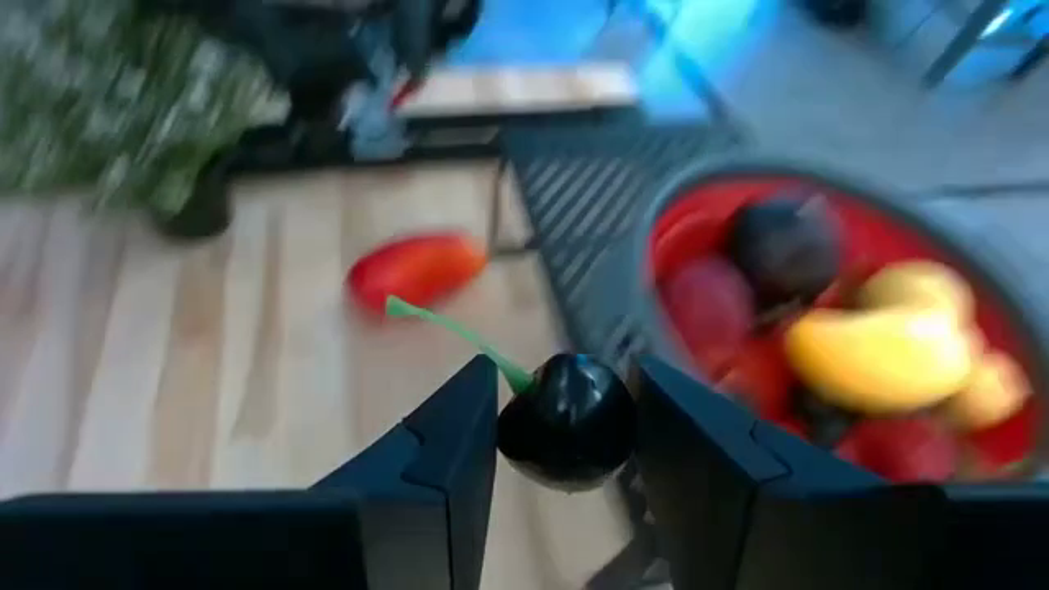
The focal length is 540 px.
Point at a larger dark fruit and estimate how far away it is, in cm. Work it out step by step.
Position in the image: (566, 420)
Opposite edges: (522, 473), (617, 378)
Size in the image = √((617 − 522)² + (473 − 378)²) = 134 px
Real size ≈ 2.5 cm
Depth = focal length × real size / size in the image = 540 × 2.5 / 134 = 10.1 cm
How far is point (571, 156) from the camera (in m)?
0.401
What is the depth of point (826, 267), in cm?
24.7
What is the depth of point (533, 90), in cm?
68.7
